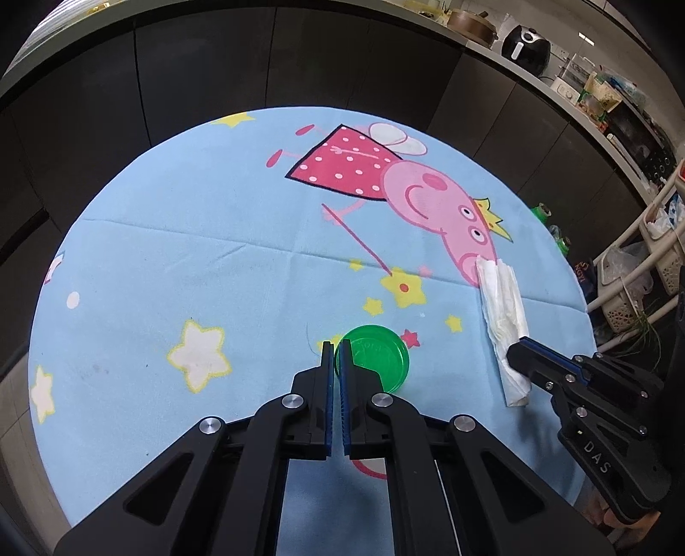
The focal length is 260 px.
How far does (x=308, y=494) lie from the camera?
102 mm

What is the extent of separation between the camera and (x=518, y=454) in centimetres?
12.5

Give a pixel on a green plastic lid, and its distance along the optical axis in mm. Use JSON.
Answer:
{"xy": [377, 357], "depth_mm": 129}

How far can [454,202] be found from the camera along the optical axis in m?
0.235

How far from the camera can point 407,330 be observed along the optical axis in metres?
0.158

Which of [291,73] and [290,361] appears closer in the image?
[290,361]

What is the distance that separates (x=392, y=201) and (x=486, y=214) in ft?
0.373

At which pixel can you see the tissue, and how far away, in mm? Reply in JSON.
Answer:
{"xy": [503, 316], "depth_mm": 152}

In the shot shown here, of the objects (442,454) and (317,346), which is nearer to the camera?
(442,454)

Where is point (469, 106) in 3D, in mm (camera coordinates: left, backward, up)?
(-679, -983, 926)

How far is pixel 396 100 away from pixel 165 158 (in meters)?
1.079

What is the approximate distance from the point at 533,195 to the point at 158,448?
150.3cm

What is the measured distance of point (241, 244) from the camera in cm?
16.5

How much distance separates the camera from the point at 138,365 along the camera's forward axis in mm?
113

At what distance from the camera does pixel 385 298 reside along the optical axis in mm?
166

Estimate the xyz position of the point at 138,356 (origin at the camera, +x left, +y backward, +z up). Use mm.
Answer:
(113, -115, -40)

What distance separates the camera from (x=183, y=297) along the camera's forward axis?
140 millimetres

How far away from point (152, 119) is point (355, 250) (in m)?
0.620

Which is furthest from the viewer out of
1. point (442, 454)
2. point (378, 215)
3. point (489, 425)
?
point (378, 215)

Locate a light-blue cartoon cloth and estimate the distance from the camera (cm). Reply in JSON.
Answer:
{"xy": [193, 256], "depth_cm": 15.3}
